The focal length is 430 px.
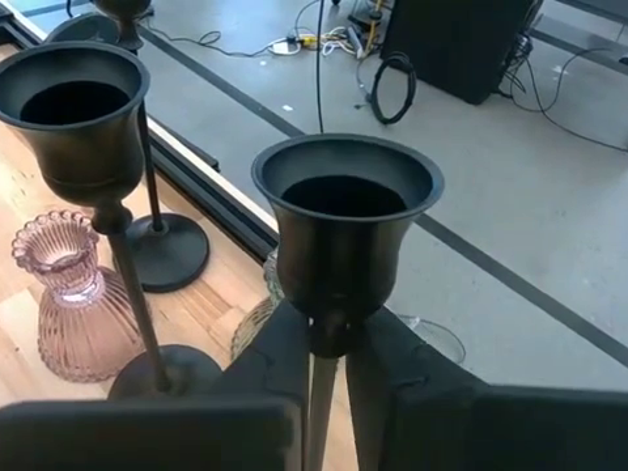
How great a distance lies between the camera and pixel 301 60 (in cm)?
223.5

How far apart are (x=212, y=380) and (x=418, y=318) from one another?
113.7 centimetres

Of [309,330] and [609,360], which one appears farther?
[609,360]

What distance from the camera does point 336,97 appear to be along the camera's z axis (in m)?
2.044

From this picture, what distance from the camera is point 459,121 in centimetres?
205.2

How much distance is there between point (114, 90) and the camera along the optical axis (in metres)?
0.091

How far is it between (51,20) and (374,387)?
9.207ft

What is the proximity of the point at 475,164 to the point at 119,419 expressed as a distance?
197.1 centimetres

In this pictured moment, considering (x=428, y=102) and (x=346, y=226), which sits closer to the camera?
(x=346, y=226)

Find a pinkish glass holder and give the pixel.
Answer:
(76, 295)

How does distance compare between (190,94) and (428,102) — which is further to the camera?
(428,102)

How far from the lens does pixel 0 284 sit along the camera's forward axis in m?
0.267

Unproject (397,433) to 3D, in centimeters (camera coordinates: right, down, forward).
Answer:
(1.2, 2.9, 6.2)

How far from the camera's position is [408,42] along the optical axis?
2.137 m

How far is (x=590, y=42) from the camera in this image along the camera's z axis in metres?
2.202

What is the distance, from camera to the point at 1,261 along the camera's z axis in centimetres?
27.8

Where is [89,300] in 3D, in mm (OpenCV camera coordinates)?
(-121, 35, 218)

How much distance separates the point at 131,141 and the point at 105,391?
0.663 feet
